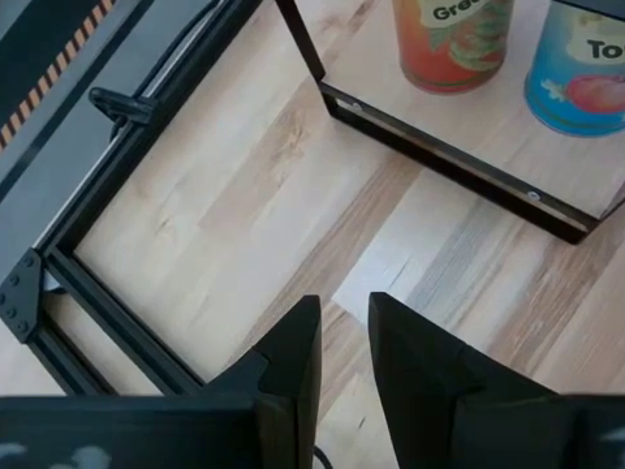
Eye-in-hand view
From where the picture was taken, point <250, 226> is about 33.7 cm away.
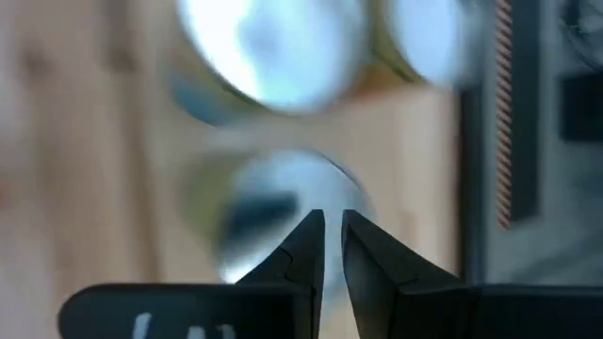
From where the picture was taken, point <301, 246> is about 7.5 cm away.
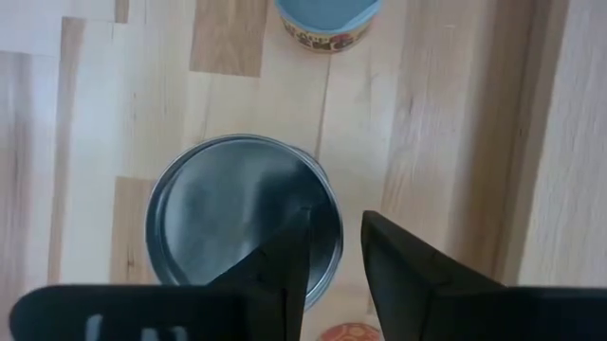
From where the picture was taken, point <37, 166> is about 18.4 cm away.
